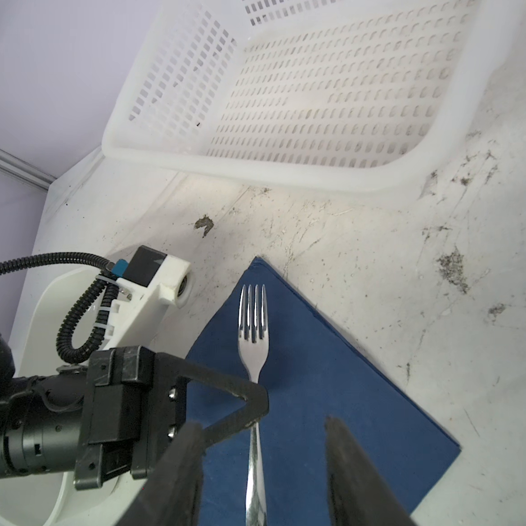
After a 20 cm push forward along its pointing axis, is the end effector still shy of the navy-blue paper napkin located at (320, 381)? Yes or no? No.
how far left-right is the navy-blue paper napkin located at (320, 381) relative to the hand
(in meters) 0.047 m to the right.
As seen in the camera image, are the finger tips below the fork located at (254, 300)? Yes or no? Yes.
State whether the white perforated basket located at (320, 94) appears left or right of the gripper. Right.
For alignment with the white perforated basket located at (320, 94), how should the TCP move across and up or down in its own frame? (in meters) 0.066 m to the right / 0.090 m up.
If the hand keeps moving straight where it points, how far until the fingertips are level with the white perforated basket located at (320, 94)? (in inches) 11.2 in.
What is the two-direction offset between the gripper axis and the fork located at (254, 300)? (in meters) 0.002 m to the left / 0.070 m down.
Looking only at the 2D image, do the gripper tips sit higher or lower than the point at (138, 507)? Higher.
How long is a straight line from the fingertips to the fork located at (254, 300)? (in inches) 7.4 in.
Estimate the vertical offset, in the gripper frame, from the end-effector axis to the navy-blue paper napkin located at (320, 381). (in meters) 0.090 m down.
